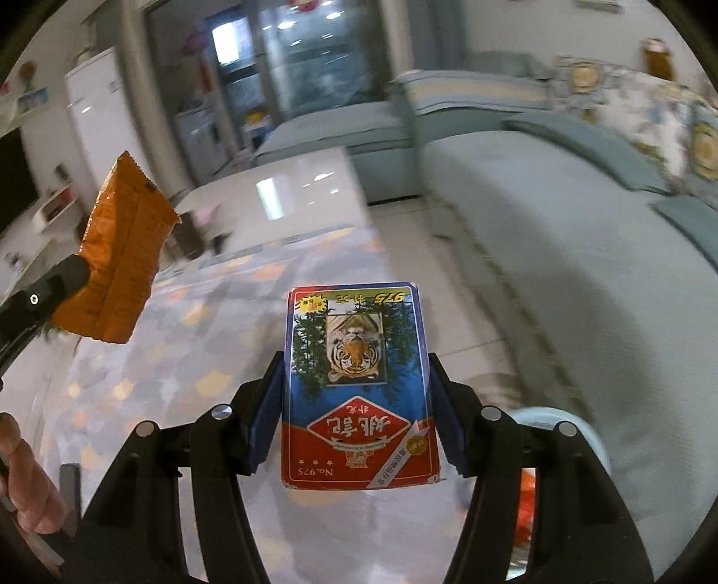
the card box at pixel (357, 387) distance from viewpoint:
4.0 inches
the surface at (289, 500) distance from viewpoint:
7.6 inches
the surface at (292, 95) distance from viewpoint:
74.0 inches
